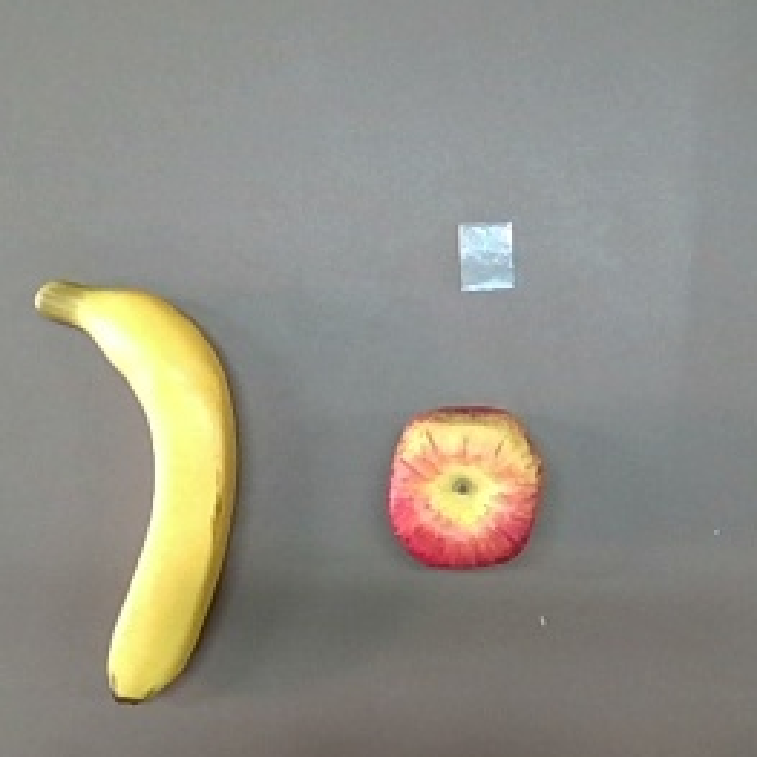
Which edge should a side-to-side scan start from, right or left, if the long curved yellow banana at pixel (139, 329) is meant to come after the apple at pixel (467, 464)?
Right
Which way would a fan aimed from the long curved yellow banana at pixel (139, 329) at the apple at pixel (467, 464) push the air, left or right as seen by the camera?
Right
